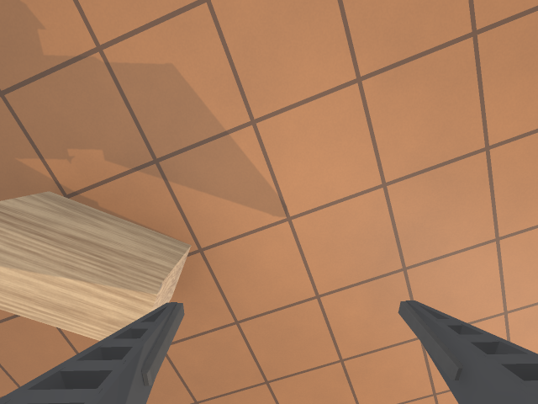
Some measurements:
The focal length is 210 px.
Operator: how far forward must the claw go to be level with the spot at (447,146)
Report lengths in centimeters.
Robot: 3.5 cm.
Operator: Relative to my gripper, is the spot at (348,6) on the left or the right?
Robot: Right.
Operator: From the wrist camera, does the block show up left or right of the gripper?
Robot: Left.
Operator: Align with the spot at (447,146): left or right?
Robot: Right.
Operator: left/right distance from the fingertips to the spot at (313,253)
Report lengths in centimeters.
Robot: Right: 1.5 cm.
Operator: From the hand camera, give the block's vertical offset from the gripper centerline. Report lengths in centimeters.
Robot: Up: 1.3 cm.
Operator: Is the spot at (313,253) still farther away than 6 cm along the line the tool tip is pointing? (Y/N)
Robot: N.
